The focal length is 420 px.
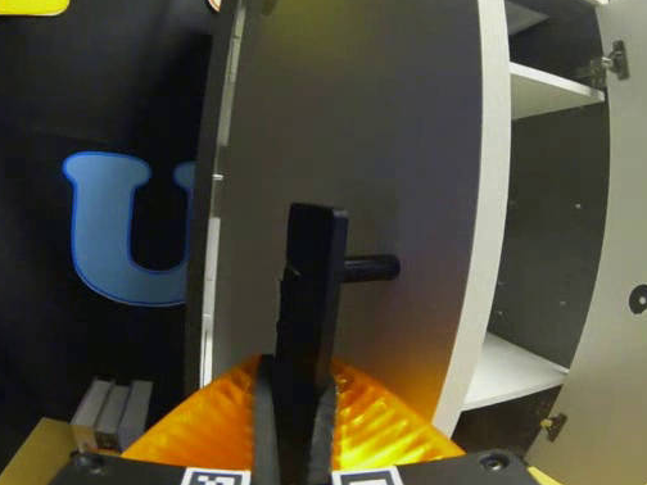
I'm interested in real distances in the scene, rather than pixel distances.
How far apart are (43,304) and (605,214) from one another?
0.428 metres

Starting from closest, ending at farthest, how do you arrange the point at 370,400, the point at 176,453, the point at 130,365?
the point at 176,453
the point at 370,400
the point at 130,365

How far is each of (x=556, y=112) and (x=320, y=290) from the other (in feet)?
0.832

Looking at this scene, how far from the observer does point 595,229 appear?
230 millimetres

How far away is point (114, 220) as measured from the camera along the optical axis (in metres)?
0.301

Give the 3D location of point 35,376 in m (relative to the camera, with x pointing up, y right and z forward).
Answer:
(-0.155, -0.255, 0.292)

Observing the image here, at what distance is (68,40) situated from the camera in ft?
0.824

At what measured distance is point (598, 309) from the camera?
8.79 inches

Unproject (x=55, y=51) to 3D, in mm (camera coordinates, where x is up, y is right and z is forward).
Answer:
(169, -220, 249)

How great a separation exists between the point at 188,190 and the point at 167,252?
0.201 feet

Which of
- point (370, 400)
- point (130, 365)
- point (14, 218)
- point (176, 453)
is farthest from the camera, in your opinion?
point (130, 365)

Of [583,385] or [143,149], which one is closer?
[583,385]

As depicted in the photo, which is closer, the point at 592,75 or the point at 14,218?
the point at 592,75

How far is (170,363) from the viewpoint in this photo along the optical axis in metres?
0.342

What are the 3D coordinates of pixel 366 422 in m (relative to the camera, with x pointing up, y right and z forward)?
(-0.055, 0.012, 0.099)

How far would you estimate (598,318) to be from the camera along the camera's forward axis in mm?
222

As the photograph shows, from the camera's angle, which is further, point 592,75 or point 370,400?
point 592,75

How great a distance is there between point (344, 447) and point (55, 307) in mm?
306

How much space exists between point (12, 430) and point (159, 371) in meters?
0.193

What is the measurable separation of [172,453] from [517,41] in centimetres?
36.3

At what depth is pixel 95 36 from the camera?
10.25 inches

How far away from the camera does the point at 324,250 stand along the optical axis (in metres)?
0.099

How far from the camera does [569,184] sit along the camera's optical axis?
0.248 m
